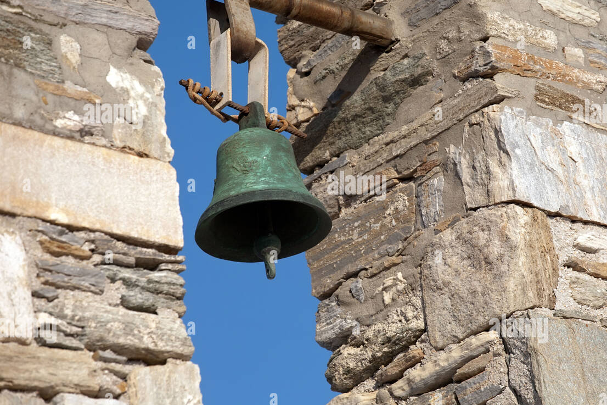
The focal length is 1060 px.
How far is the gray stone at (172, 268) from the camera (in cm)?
276.0
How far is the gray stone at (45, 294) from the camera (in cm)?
251.8
